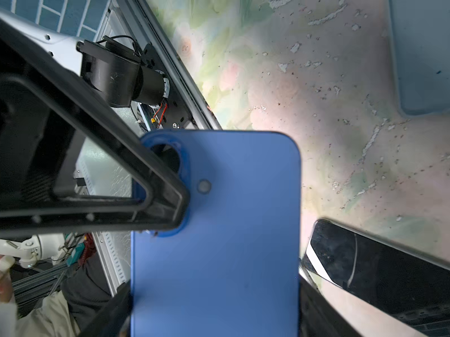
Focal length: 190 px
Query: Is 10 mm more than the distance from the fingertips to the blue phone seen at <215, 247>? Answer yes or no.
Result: No
